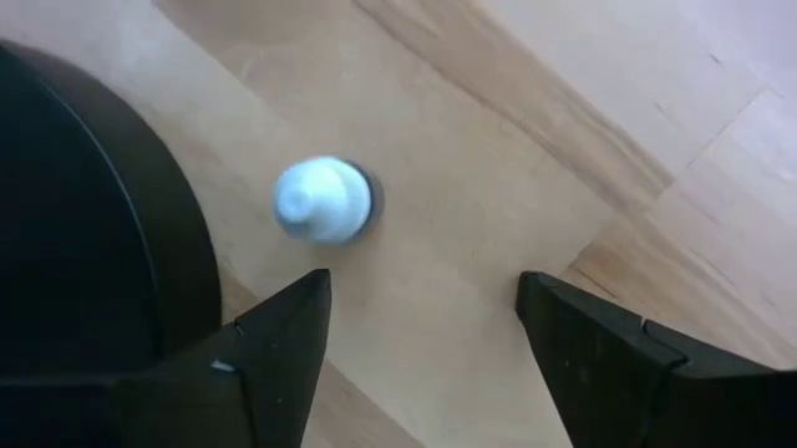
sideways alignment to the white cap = left 2.4 cm
